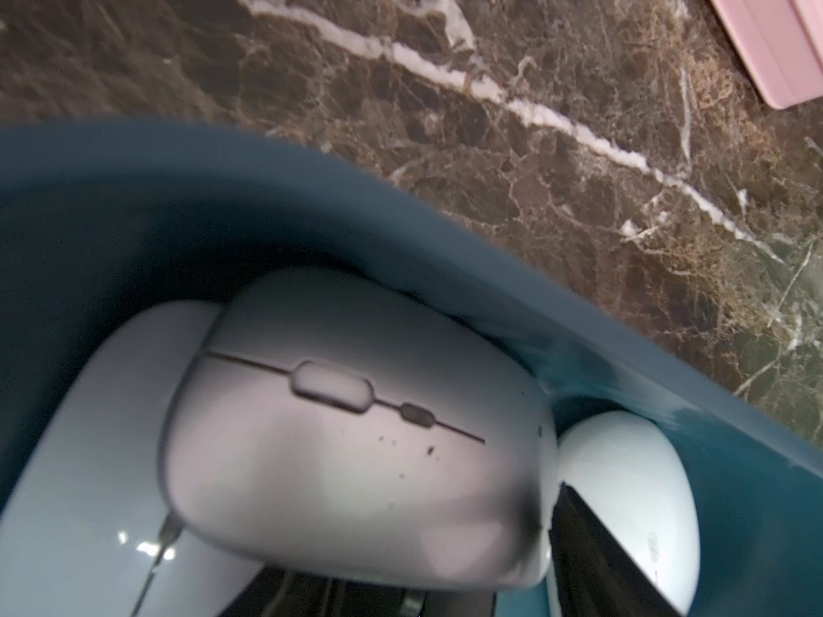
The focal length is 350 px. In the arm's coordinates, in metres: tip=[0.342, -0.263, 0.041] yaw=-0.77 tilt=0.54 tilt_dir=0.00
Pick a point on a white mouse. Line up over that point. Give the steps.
White mouse: at (618, 457)
Spot straight below the gripper: (451, 503)
Gap right in the image ≈ 0.058 m
Gap up in the image ≈ 0.002 m
Image right, in the arm's axes = (cos(yaw), sin(yaw)) = (cos(-0.77), sin(-0.77)) = (0.718, -0.696)
Image up, in the arm's axes = (-sin(yaw), cos(yaw)) = (0.696, 0.718)
Move = gap right × image right + gap up × image up = 0.058 × (0.718, -0.696) + 0.002 × (0.696, 0.718) = (0.043, -0.039) m
Target = tip + move = (0.342, -0.263) + (0.043, -0.039) = (0.385, -0.302) m
Distance to move = √(0.043² + (-0.039)²) = 0.058 m
Lined up already (within 0.02 m)? 0.058 ≥ 0.02, so no
